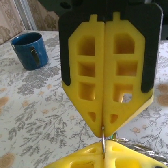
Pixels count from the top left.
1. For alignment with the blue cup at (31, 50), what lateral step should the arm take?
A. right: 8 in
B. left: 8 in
B.
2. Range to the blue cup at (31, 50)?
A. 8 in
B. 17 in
B.
